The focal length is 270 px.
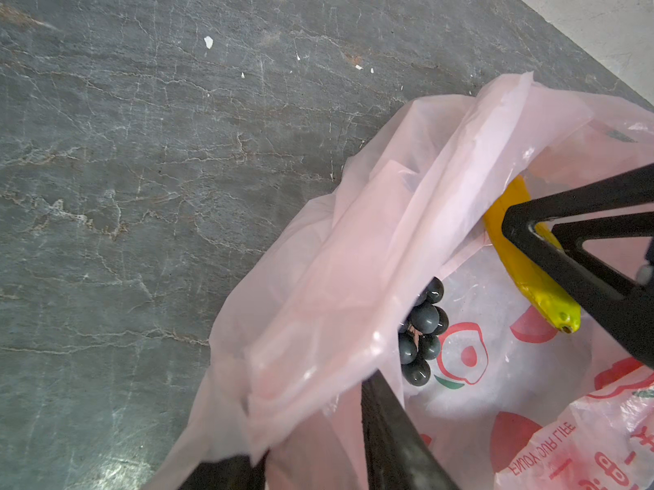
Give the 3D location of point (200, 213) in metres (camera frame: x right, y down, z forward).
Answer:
(-0.082, -0.019, 0.176)

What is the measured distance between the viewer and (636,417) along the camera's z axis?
163 mm

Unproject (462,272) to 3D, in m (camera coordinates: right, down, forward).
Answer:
(0.113, 0.021, 0.234)

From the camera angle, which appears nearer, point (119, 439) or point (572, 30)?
point (119, 439)

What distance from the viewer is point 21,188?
14.6 cm

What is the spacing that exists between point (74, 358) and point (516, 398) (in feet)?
0.994

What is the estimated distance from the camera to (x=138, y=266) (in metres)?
0.158

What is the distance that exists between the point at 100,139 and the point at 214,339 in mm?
135

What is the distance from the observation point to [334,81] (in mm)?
238

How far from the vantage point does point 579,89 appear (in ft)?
1.281

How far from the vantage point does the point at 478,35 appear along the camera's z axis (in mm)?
334

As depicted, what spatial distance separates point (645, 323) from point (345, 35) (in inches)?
10.97

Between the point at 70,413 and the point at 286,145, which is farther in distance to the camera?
the point at 286,145

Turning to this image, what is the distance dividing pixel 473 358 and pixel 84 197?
290mm

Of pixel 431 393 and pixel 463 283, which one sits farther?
pixel 463 283

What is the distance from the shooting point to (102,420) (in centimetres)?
13.9

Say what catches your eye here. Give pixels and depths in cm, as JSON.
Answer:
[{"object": "yellow banana", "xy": [522, 272], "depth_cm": 14.4}]

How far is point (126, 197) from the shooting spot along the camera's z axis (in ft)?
0.534
